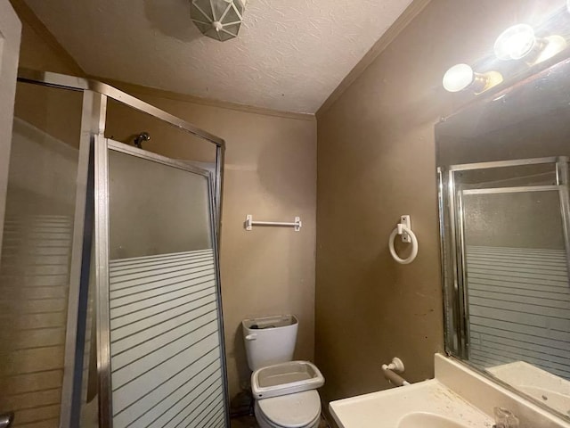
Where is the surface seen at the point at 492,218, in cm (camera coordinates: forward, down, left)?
(85, 1, -73)

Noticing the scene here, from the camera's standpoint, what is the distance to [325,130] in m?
2.11

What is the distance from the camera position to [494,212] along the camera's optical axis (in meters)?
0.84

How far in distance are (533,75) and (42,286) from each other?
1867 mm

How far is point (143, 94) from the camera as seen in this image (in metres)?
1.88

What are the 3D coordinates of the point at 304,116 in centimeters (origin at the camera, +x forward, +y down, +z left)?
(227, -92, -18)

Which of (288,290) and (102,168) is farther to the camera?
(288,290)

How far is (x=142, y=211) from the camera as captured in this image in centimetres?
108

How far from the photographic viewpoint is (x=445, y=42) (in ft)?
3.27

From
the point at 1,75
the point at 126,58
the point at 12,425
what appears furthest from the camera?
the point at 126,58

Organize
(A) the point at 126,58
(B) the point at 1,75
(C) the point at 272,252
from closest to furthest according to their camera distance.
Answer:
(B) the point at 1,75
(A) the point at 126,58
(C) the point at 272,252

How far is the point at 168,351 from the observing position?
1.04m

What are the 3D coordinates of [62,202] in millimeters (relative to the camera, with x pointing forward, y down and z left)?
(981, -45, 907)

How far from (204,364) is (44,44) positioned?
195 centimetres

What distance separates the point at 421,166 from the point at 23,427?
6.29ft

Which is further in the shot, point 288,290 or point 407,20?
point 288,290

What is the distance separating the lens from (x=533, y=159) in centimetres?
74

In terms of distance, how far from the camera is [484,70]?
2.78 feet

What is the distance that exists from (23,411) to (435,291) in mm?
1686

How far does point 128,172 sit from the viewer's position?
3.42 ft

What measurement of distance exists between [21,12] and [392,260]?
2.21 m

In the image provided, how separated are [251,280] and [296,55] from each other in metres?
1.68
